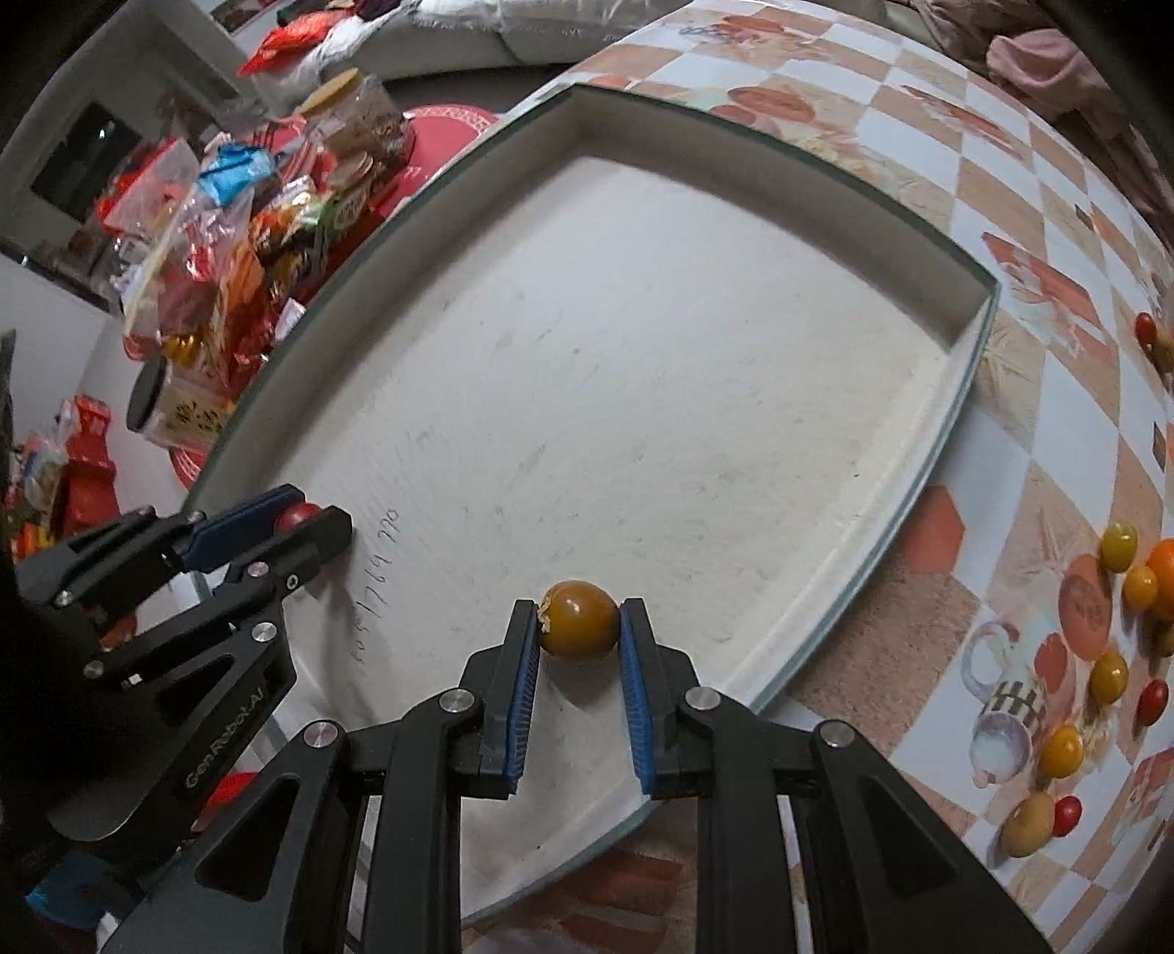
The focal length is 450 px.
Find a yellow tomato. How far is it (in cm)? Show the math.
Pixel: (580, 621)
Opposite edges: (539, 619), (620, 619)
Size in the image = 620 - 539 = 81 px
Physical size ~ 2.1 cm
Depth = focal length * physical size / size in the image = 450 * 2.1 / 81 = 11.7 cm
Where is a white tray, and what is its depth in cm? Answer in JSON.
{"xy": [783, 428], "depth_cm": 13.2}
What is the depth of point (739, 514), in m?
0.13
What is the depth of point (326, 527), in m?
0.14
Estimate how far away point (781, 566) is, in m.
0.12
